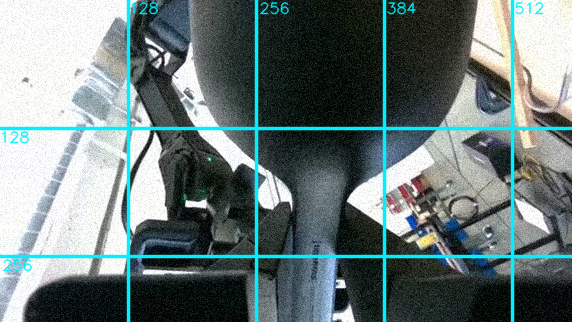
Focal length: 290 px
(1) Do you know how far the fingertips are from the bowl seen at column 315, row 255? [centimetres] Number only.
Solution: 2.5
